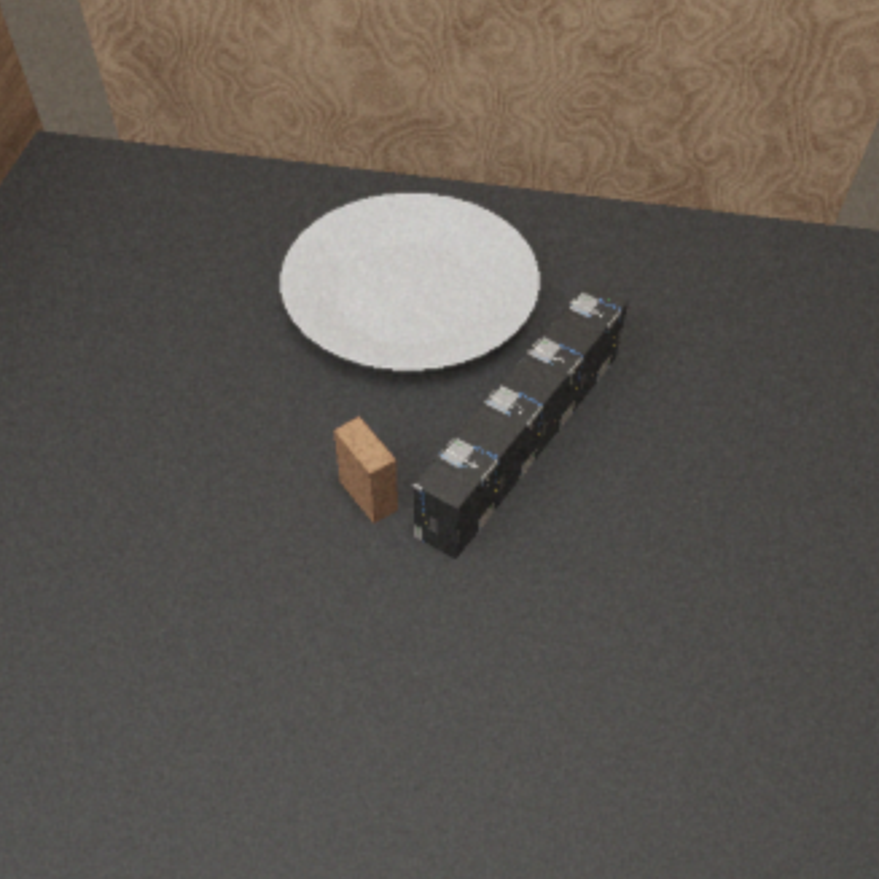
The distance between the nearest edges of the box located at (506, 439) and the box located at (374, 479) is 2.4 centimetres.
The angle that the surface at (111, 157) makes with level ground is 0 deg.
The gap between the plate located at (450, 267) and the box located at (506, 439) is 3.9 centimetres.
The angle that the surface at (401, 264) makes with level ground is 0 deg.
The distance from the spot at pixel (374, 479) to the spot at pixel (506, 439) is 9.8 centimetres.
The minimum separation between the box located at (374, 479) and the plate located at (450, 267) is 8.8 centimetres.
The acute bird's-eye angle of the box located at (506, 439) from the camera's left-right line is 56 deg.
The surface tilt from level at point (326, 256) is 23 deg.
